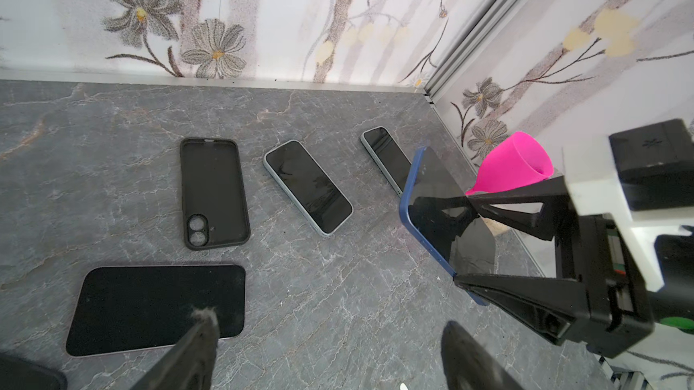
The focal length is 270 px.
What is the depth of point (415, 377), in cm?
34.3
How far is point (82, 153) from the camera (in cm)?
31.1
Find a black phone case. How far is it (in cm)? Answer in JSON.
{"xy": [214, 194], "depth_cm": 34.9}
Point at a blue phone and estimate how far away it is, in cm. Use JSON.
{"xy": [444, 211], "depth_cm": 22.0}
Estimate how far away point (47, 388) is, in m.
0.214
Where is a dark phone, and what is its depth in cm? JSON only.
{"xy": [157, 309], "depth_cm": 26.3}
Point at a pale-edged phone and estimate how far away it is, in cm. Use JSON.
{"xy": [308, 187], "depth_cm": 40.9}
